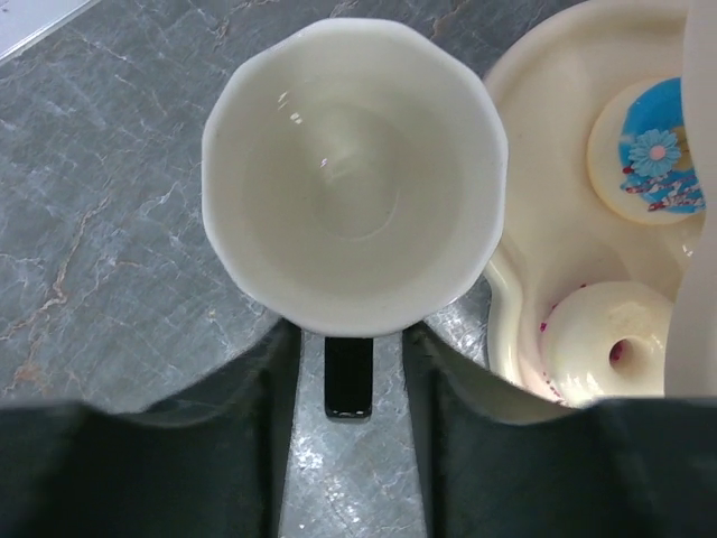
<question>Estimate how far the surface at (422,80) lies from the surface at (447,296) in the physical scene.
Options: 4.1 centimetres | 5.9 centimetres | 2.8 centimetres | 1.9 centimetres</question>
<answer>5.9 centimetres</answer>
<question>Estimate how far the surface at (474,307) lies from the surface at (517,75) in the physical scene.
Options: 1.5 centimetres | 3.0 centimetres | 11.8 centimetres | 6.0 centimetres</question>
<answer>11.8 centimetres</answer>
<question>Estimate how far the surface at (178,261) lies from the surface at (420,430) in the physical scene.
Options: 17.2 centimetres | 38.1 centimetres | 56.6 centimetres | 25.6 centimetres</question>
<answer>17.2 centimetres</answer>
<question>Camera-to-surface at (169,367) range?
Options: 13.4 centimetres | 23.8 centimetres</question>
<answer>23.8 centimetres</answer>
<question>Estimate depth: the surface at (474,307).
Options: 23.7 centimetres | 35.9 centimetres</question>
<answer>23.7 centimetres</answer>
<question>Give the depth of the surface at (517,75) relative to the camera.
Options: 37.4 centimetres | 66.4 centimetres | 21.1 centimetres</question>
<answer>21.1 centimetres</answer>
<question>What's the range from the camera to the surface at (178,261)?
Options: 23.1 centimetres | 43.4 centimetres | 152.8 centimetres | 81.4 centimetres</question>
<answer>23.1 centimetres</answer>
